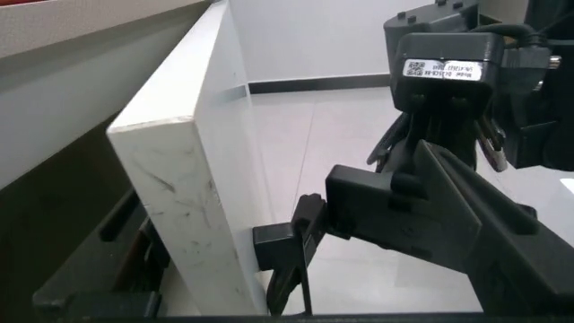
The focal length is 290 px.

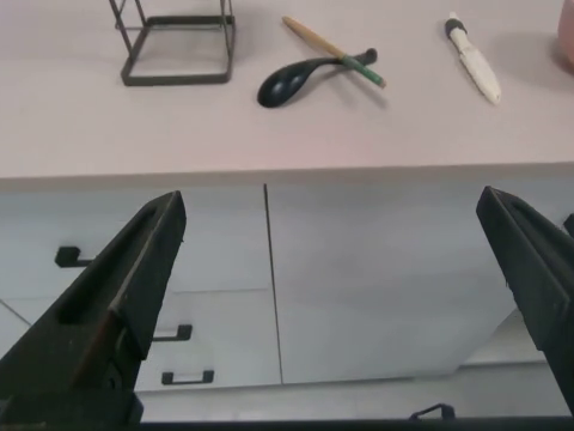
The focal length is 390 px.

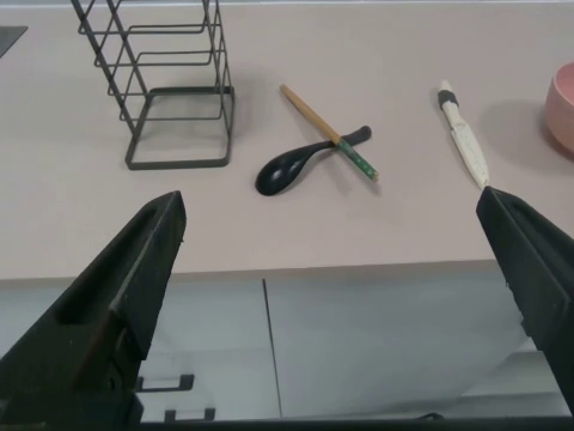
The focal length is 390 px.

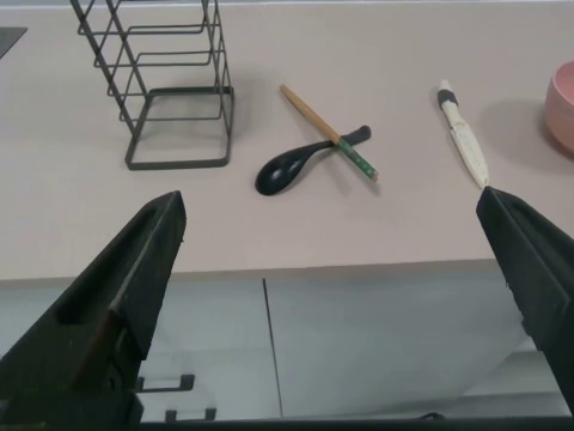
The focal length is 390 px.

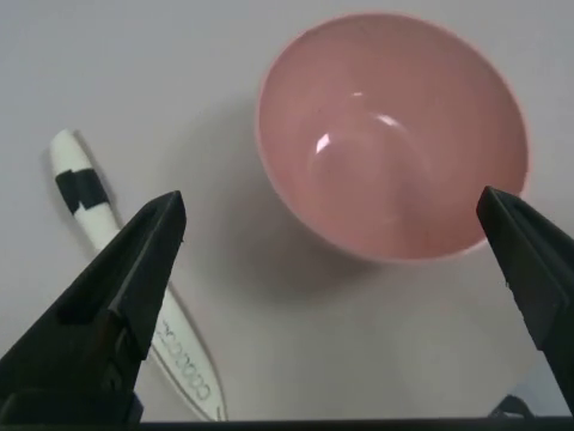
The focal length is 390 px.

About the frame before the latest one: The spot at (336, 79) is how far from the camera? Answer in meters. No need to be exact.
0.59 metres.
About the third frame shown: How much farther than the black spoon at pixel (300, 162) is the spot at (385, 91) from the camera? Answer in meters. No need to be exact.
0.14 metres.
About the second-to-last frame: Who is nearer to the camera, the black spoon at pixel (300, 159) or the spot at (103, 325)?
The spot at (103, 325).
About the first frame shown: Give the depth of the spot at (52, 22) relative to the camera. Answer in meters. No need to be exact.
0.21 metres.
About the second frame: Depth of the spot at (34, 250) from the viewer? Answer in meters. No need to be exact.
0.45 metres.
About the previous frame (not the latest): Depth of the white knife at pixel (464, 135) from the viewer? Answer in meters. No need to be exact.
0.48 metres.
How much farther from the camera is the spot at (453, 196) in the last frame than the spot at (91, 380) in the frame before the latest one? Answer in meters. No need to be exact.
0.16 metres.
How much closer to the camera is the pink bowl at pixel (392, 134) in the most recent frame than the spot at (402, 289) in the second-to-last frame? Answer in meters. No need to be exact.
0.16 metres.
